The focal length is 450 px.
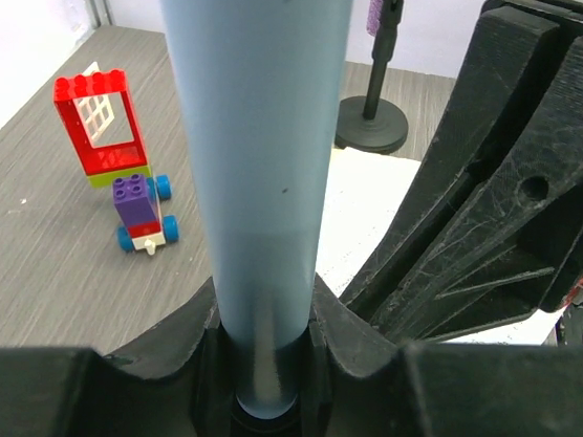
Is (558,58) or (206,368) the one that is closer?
(206,368)

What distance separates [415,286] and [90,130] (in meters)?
0.427

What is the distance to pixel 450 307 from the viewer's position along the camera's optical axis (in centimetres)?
16.2

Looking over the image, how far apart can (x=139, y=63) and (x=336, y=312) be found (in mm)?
701

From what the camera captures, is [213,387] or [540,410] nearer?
[540,410]

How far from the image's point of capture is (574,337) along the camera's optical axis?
1.432 ft

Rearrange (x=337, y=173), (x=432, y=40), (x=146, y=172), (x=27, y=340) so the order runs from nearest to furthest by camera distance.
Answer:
(x=27, y=340) → (x=146, y=172) → (x=337, y=173) → (x=432, y=40)

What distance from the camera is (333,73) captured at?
5.8 cm

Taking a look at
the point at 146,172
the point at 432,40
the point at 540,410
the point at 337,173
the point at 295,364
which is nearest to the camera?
the point at 540,410

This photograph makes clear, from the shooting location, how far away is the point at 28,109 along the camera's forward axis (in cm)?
62.2

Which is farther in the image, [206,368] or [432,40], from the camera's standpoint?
[432,40]

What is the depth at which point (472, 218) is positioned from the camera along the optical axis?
0.470ft

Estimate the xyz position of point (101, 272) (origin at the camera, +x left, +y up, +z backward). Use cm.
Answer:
(19.9, -5.7, -46.5)

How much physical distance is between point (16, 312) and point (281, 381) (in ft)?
1.390

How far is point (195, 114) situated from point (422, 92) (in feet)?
2.194

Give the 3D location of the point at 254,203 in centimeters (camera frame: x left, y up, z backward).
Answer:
(0.6, 0.2, -6.8)

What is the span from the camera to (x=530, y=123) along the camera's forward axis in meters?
0.134

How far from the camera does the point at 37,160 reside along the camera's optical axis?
56.1 cm

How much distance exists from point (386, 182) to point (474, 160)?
0.414m

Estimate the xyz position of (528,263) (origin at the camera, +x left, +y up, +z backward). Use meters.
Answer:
(-0.083, -0.016, -0.161)

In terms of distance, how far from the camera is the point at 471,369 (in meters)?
0.033

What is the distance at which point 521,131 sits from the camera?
0.482 feet

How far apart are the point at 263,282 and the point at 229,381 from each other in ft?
0.158
